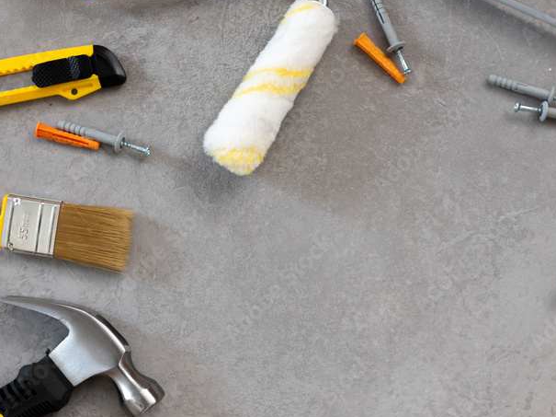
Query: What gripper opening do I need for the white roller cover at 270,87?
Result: 3.2 cm
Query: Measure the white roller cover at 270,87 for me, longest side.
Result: 11.4 cm
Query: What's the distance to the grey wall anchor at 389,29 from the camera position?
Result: 49.5 cm
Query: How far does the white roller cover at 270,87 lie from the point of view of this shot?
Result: 47.7 cm
